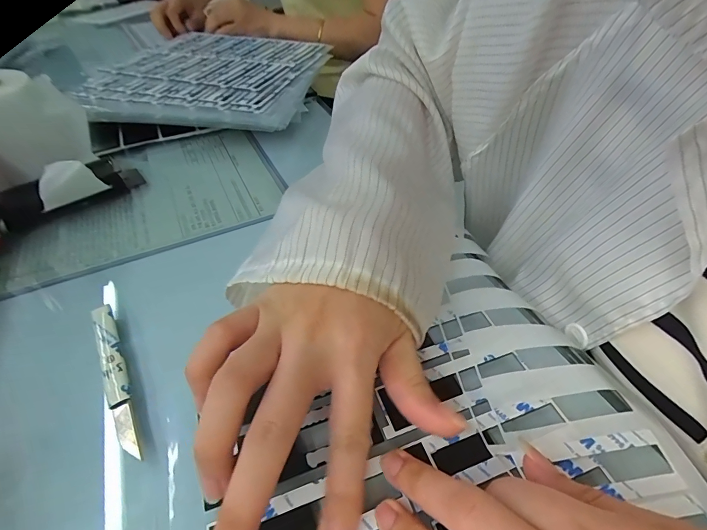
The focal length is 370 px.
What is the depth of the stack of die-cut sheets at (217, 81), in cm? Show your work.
Edge pixels: (72, 92), (303, 105)
True size parallel to the image plane: about 30.1 cm
Size in pixels = sqrt((303 - 72)^2 + (105 - 92)^2) = 231 px
Distance from the camera = focal length * true size / size in pixels = 370 * 30.1 / 231 = 48.2 cm
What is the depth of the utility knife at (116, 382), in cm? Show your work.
Edge pixels: (103, 304), (127, 453)
True size parallel to the image plane: about 8.5 cm
Size in pixels = sqrt((127 - 103)^2 + (453 - 304)^2) = 151 px
Distance from the camera = focal length * true size / size in pixels = 370 * 8.5 / 151 = 20.8 cm
